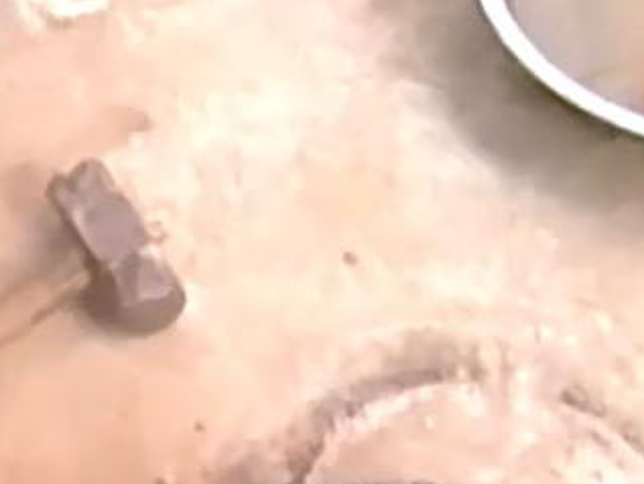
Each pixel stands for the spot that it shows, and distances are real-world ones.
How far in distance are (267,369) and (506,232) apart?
0.241 meters

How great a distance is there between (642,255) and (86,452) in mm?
465

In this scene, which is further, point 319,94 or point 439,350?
point 319,94

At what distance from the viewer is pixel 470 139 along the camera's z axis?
3.827 ft

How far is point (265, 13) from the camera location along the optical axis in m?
1.245

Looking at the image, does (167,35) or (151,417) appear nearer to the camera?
(151,417)

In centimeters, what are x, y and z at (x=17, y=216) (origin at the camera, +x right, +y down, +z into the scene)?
(-23.8, -1.9, 104.7)

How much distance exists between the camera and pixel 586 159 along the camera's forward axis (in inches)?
45.85

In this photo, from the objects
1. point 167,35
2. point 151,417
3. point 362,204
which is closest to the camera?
point 151,417

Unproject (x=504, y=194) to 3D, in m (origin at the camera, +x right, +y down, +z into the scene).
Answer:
(0.151, -0.040, 1.142)

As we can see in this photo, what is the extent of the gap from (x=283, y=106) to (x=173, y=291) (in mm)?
247

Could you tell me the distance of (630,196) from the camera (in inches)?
45.06

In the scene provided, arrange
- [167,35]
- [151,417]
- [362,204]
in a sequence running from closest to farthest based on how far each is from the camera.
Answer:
1. [151,417]
2. [362,204]
3. [167,35]

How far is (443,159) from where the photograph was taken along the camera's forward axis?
3.767 feet

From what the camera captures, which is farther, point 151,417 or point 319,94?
point 319,94

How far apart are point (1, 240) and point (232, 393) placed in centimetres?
21.5

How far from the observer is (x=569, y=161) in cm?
116.2

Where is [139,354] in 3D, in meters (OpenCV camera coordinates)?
(-0.135, 0.083, 1.003)

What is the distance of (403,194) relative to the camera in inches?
44.26

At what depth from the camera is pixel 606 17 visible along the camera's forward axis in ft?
4.368

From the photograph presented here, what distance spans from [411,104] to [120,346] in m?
0.348

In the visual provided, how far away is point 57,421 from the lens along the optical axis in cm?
98.5

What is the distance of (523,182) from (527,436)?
0.797 ft
